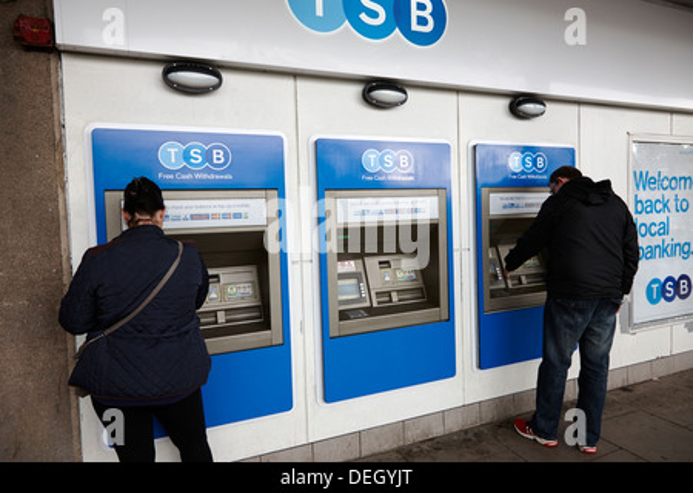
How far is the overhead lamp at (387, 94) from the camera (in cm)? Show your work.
Endpoints: (361, 94), (408, 94)
Physical span ≈ 27.8 cm
Apparent span = 408 − 361 = 47 px
Focal length ≈ 430 px
Distance from the camera = focal length × physical span ÷ apparent span = 430 × 27.8 ÷ 47 = 254.3 cm
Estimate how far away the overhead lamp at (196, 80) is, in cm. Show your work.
Endpoints: (161, 76), (223, 80)
Physical span ≈ 31.0 cm
Apparent span = √((223 − 161)² + (80 − 76)²) = 62 px
Distance from the camera = focal length × physical span ÷ apparent span = 430 × 31.0 ÷ 62 = 215.0 cm
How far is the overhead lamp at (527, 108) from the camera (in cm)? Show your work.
Endpoints: (508, 107), (546, 107)
Physical span ≈ 26.7 cm
Apparent span = 546 − 508 = 38 px
Distance from the camera = focal length × physical span ÷ apparent span = 430 × 26.7 ÷ 38 = 302.1 cm
